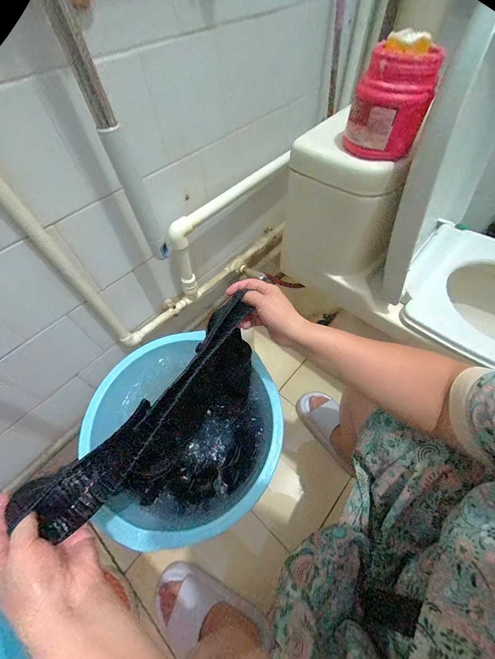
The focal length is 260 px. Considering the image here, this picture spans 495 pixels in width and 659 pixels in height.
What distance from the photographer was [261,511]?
2.289ft

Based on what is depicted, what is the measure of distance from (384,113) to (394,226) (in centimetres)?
18.6

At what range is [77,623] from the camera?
208 mm

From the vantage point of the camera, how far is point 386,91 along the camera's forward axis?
0.34 m

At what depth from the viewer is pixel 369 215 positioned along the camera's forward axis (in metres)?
0.47

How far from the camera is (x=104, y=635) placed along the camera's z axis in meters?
0.21

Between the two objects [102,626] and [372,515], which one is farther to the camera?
[372,515]

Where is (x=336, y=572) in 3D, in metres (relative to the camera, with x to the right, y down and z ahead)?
(0.123, 0.338, 0.367)

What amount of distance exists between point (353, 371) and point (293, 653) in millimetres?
320

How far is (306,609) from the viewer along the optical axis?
0.33 m

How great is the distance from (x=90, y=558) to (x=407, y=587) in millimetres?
358

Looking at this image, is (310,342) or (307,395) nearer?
(310,342)

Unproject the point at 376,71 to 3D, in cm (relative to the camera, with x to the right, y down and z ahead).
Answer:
(17.4, -34.9, 35.7)

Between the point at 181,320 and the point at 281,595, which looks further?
the point at 181,320

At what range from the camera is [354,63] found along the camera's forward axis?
0.69m

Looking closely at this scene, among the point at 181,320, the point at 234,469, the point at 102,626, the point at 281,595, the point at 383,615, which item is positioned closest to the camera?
the point at 102,626

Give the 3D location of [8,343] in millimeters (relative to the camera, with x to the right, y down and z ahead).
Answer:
(-397, 23, 437)

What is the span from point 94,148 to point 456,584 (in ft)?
2.15

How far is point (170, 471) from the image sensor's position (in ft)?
1.48

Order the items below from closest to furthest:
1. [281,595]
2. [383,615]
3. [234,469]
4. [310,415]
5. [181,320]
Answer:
[383,615] → [281,595] → [234,469] → [310,415] → [181,320]

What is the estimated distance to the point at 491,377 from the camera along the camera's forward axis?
0.910 ft

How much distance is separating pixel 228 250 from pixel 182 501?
0.63 meters

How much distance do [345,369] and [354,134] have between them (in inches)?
13.45
